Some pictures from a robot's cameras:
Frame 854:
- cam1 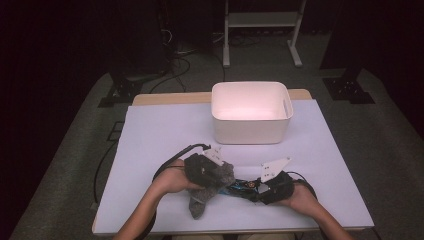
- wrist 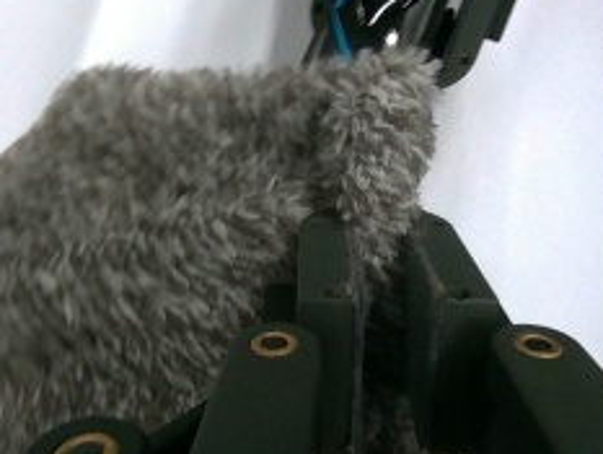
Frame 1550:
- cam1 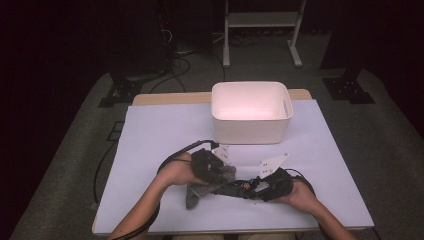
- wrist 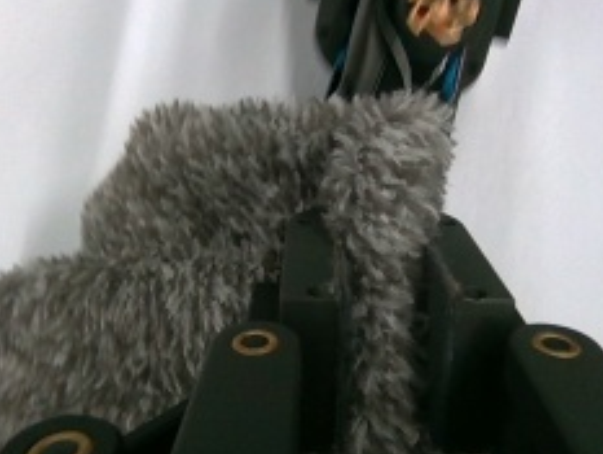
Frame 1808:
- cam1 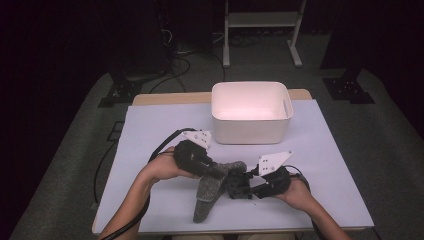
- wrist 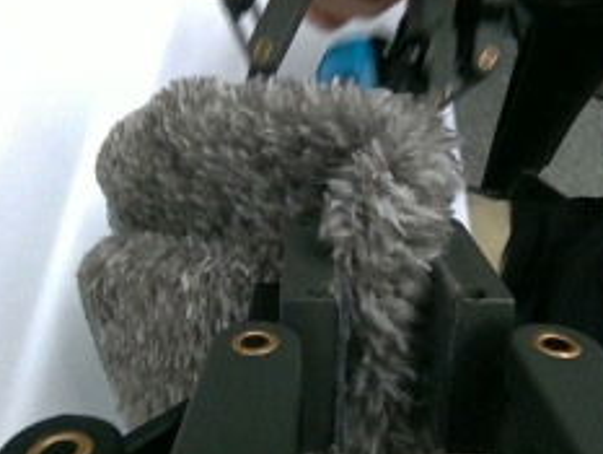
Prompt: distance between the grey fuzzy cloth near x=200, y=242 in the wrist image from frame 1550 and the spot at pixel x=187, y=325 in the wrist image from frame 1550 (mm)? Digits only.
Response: 21

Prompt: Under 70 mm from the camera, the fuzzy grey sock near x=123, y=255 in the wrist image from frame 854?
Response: no

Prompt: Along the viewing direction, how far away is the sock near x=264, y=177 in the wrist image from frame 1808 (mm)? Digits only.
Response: 117

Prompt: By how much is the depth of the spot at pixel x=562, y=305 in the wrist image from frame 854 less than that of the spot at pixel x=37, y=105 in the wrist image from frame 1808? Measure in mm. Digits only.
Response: 91

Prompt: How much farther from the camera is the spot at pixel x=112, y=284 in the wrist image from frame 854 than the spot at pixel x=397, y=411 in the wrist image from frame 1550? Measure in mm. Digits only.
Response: 31

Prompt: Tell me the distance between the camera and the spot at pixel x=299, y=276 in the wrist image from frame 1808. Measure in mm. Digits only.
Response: 86

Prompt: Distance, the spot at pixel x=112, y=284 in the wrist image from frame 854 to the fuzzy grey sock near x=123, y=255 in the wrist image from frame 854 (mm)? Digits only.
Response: 6

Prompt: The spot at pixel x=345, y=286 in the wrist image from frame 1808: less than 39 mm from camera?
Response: no

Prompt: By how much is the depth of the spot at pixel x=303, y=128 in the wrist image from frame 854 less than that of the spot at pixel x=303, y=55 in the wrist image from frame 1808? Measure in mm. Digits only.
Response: 213

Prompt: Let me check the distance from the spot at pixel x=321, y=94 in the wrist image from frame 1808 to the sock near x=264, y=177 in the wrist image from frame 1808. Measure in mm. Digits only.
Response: 21

